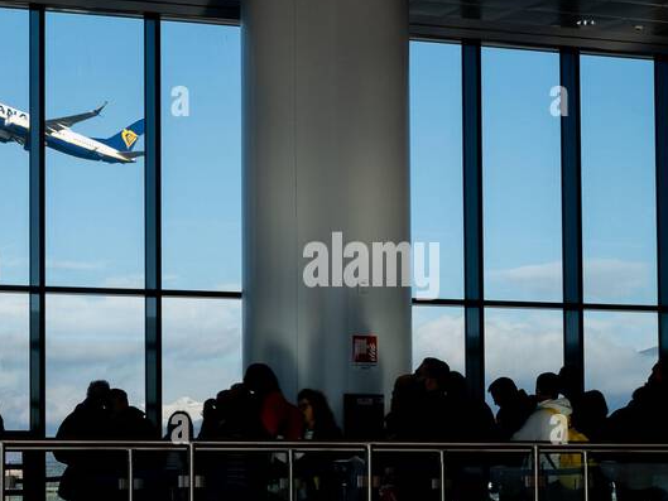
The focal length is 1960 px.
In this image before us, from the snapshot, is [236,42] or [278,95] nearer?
[278,95]

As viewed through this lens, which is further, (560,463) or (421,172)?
(421,172)

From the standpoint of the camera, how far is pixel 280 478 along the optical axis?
12.2 metres

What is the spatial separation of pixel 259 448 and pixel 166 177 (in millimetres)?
8006

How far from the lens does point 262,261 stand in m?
16.3

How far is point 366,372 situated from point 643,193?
262 inches

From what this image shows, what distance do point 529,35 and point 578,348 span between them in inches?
135

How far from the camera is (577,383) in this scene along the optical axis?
1401 centimetres

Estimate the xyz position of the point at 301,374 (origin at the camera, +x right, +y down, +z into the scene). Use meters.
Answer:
(-0.27, 1.02, 16.11)

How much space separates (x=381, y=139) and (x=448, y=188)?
4761 mm

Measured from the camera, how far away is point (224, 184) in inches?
788

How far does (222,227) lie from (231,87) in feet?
4.80

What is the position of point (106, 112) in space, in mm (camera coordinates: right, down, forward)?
(-2245, -1358, 19457)

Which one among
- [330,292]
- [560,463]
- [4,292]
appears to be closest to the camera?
[560,463]

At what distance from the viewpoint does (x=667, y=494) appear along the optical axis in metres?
12.8

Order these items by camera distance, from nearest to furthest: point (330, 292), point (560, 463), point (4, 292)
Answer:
point (560, 463) → point (330, 292) → point (4, 292)

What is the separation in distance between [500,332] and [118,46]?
5.10 m

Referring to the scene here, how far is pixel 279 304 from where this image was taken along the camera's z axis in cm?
1618

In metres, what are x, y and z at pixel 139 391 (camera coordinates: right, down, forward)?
(-1.95, 1.42, 19.66)

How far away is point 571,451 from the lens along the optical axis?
1253cm

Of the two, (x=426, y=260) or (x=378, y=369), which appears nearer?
(x=378, y=369)

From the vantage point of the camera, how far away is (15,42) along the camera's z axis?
19.2m

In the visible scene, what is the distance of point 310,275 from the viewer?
52.7 feet
